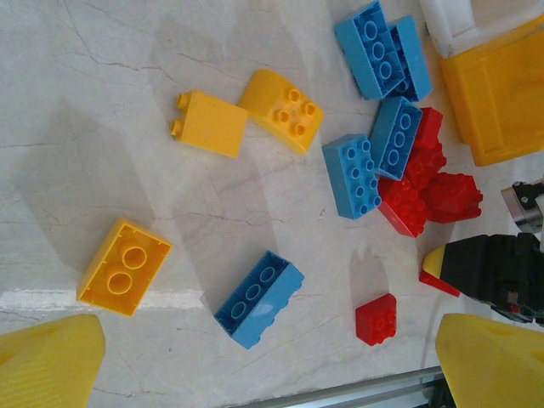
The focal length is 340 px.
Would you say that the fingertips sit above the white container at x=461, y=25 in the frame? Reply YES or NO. NO
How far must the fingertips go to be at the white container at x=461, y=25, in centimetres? 30.6
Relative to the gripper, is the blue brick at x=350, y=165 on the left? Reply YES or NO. NO
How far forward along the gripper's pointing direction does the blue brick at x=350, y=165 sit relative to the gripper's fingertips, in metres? 0.180
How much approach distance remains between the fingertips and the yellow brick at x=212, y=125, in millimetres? 137
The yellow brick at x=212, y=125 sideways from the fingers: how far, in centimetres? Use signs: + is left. 3.4
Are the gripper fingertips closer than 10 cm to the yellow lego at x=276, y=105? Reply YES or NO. NO
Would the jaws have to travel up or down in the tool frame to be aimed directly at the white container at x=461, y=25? up
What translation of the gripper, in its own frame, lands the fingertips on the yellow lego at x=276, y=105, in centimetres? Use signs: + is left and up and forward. -0.6, 3.5, 15.8
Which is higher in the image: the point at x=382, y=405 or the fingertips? the fingertips
